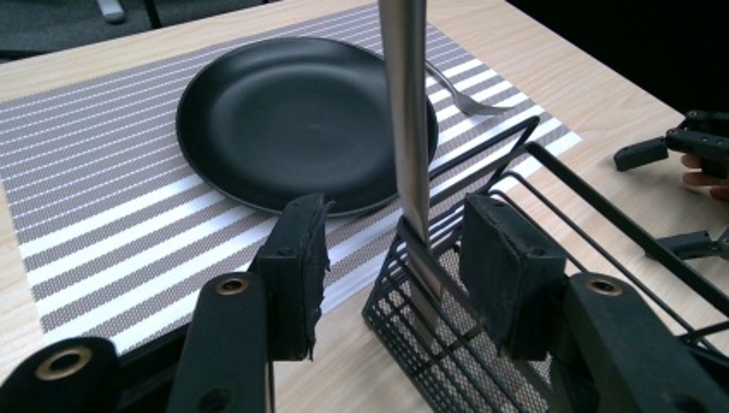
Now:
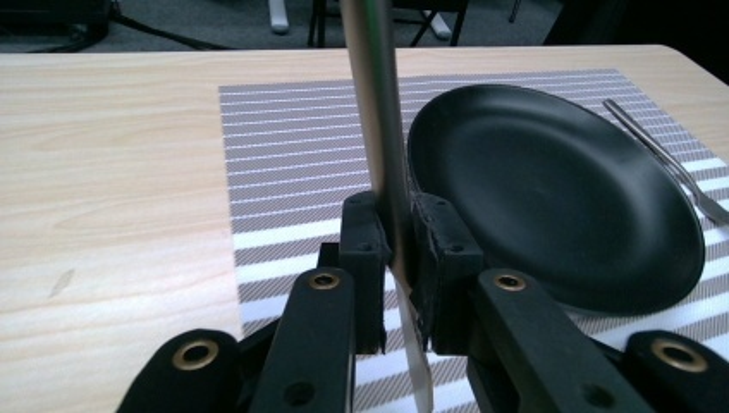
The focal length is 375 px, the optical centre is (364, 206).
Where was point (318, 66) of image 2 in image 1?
[95, 62]
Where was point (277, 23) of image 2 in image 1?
[109, 12]
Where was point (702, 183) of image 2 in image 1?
[460, 84]
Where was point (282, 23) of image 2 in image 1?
[115, 10]
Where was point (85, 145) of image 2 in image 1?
out of view
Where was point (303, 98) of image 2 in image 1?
[81, 99]
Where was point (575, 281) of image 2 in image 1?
[339, 194]
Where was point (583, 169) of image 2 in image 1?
[353, 98]
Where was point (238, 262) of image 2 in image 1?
[28, 268]
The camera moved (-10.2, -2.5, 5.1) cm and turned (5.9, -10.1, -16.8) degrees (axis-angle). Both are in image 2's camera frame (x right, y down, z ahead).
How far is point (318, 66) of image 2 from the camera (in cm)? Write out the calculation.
Match in image 1: (95, 62)
Lens distortion: small
Without the rotation = (95, 62) rotated by (-5.9, 10.1, 16.8) degrees = (231, 62)
Disparity in x = 231 − 318 = -87 px
Pixels from centre = 231 − 364 = -133 px
Depth = (focal length × move right − pixels from centre × move ahead) ÷ disparity = (375 × (-10.2) − (-133) × 5.1) ÷ (-87) = (-3825 − (-678.3)) ÷ (-87) = -3146.7 ÷ (-87) = 36.2 cm
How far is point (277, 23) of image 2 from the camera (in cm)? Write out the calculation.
Match in image 1: (109, 12)
Lens distortion: small
Without the rotation = (109, 12) rotated by (-5.9, 10.1, 16.8) degrees = (256, 24)
Disparity in x = 256 − 277 = -21 px
Pixels from centre = 256 − 364 = -108 px
Depth = (focal length × move right − pixels from centre × move ahead) ÷ disparity = (375 × (-10.2) − (-108) × 5.1) ÷ (-21) = (-3825 − (-550.8)) ÷ (-21) = -3274.2 ÷ (-21) = 155.9 cm
